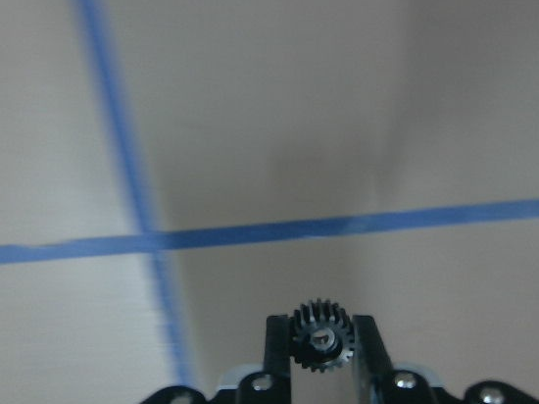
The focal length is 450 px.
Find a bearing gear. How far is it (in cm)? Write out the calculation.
Position in the image: (322, 330)
Opposite edges: (291, 335), (353, 335)
Apparent size = 353 - 291 = 62 px
Real size: about 2.0 cm
Depth = focal length * real size / apparent size = 450 * 2.0 / 62 = 14.5 cm
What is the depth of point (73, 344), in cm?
25.1
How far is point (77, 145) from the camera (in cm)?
22.0
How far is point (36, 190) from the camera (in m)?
0.227
